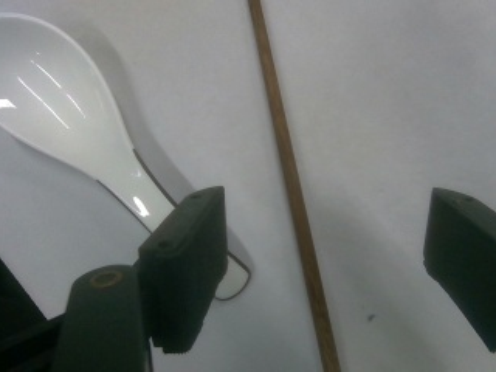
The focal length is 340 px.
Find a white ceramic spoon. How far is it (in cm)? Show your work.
Location: (36, 84)
Opposite edges: (44, 153), (102, 76)
Apparent size = √((102 - 44)² + (153 - 76)²) = 96 px
Actual size ≈ 3.6 cm
Depth = focal length × actual size / apparent size = 340 × 3.6 / 96 = 12.8 cm
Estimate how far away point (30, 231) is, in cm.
13.7
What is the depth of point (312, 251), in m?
0.14
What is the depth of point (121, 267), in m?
0.07
